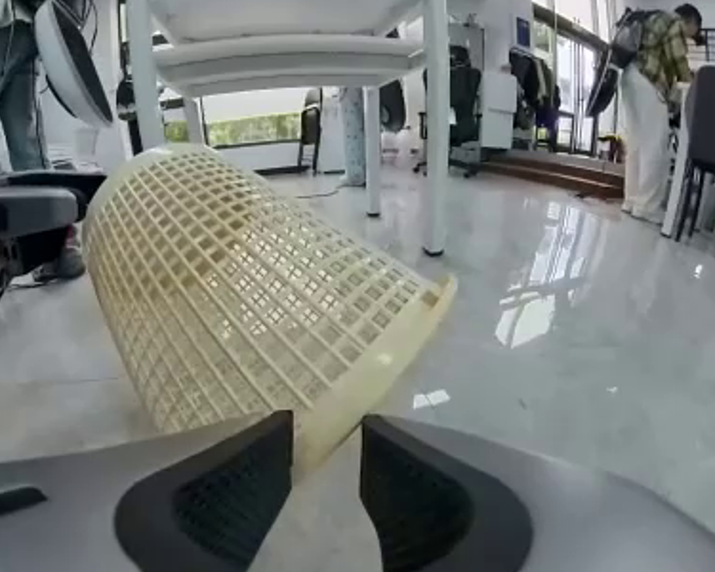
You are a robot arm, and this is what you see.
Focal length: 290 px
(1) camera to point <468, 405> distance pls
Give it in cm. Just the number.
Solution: 37
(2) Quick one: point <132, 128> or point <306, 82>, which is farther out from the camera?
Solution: point <132, 128>
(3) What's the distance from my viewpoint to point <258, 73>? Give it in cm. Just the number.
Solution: 64
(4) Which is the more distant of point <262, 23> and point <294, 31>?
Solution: point <294, 31>
